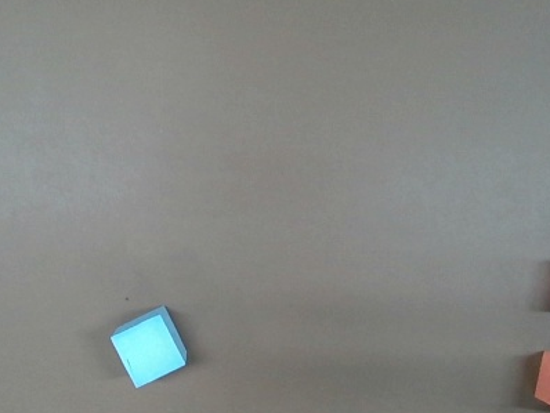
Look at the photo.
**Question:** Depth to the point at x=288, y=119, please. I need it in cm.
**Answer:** 63.7 centimeters

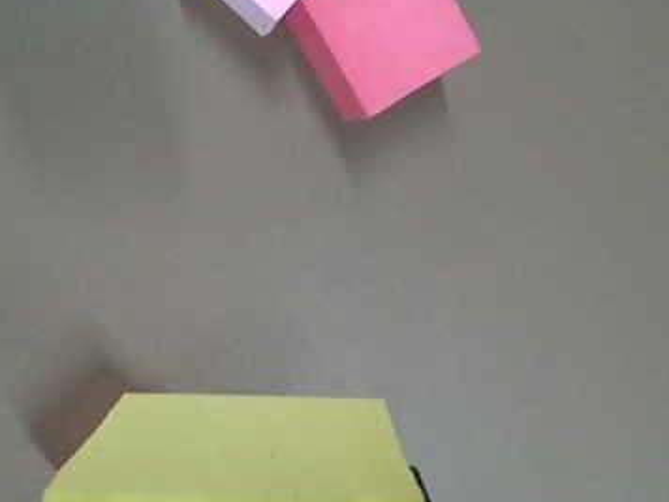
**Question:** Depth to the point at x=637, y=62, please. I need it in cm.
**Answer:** 40.2 centimeters

